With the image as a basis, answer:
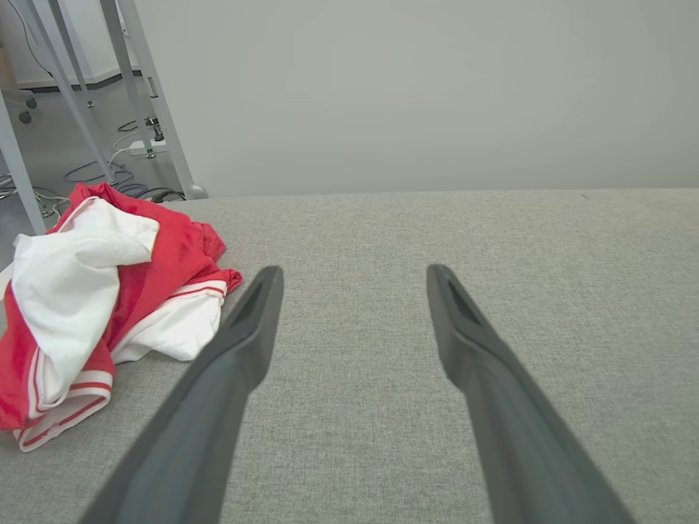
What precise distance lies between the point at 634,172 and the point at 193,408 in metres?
0.804

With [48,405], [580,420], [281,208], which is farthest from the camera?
[281,208]

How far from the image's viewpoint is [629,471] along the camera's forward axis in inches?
7.84

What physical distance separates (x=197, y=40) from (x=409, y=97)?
0.355 m

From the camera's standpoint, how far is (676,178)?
2.097 feet

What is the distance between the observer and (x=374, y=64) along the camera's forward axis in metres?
0.568

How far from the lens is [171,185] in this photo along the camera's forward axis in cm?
132.2

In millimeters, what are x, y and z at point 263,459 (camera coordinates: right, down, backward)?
(-50, 115, -214)

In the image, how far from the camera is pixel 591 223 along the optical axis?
1.245 ft

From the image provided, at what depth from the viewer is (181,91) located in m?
0.624

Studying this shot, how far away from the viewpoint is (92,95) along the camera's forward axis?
7.884 ft

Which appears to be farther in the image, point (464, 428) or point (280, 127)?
point (280, 127)

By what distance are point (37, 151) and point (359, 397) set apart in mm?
2196

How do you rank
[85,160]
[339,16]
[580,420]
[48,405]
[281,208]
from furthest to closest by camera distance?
[85,160]
[339,16]
[281,208]
[580,420]
[48,405]

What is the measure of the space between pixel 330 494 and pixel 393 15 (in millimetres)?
588

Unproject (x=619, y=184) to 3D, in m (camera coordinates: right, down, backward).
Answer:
(0.486, -0.140, -0.658)

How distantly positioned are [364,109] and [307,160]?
0.144m

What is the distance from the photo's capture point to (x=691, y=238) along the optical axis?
35.3cm

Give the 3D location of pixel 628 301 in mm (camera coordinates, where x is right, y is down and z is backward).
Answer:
(218, 31, -288)

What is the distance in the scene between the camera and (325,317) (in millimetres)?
289

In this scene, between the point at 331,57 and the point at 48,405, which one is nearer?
the point at 48,405

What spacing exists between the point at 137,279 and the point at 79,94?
2934 mm

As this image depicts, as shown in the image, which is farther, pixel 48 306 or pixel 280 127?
pixel 280 127
